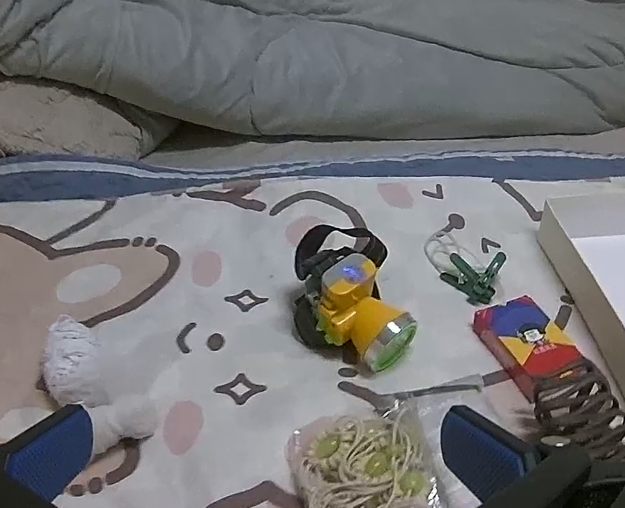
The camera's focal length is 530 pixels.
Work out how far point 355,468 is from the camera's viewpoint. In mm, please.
292mm.
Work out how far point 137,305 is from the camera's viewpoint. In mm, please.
443mm.
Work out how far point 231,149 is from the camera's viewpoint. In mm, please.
701mm.
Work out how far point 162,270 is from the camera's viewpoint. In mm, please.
471mm.
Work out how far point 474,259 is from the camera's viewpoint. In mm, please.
491mm.
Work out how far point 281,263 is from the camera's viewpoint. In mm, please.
485mm.
